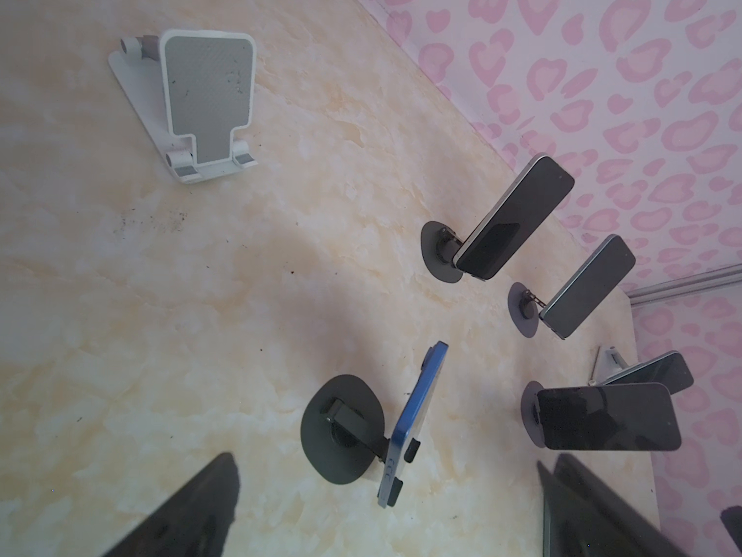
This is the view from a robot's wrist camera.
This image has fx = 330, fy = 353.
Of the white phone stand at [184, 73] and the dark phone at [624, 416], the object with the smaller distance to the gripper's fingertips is the white phone stand.
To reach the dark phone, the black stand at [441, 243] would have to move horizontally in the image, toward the right.
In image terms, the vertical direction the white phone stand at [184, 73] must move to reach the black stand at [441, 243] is down.
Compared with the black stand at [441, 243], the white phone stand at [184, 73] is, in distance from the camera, closer.
